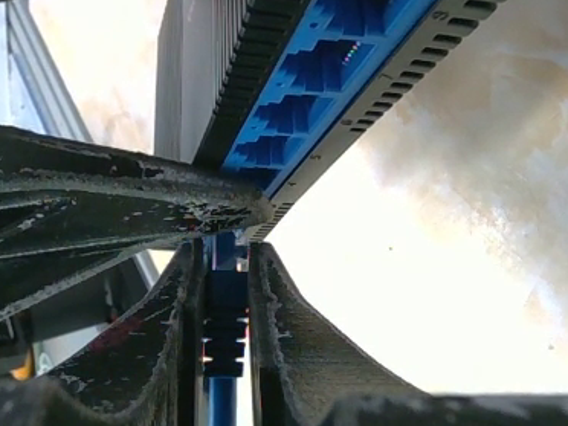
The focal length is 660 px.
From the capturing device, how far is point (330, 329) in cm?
9.7

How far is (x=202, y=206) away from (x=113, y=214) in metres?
0.016

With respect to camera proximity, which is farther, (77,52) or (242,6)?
(77,52)

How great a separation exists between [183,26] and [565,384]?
116 millimetres

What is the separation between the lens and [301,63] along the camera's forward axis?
0.084 metres

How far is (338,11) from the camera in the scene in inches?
2.86

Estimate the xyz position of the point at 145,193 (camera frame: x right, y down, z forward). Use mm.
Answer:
(-23, -3, 109)

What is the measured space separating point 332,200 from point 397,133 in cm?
4.2

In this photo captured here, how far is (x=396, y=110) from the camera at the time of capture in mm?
178

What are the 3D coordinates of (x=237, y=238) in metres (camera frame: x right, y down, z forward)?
(-0.010, 0.005, 0.136)

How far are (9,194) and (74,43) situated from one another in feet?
1.180

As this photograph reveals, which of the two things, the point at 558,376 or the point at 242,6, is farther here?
the point at 558,376

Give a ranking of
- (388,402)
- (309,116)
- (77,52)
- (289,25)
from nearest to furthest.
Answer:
(388,402), (289,25), (309,116), (77,52)

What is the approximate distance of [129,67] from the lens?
1.155 ft

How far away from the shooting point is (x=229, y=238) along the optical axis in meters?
0.135

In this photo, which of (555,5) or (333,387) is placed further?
(555,5)

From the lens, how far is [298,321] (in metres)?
0.098

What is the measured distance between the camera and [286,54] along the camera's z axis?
78 millimetres

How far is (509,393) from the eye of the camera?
0.168m

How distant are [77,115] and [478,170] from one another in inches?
14.74

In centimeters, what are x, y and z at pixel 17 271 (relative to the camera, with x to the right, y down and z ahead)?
(-5.4, 1.2, 13.2)

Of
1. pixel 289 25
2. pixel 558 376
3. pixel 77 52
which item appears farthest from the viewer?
pixel 77 52

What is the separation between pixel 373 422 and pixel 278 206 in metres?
0.102
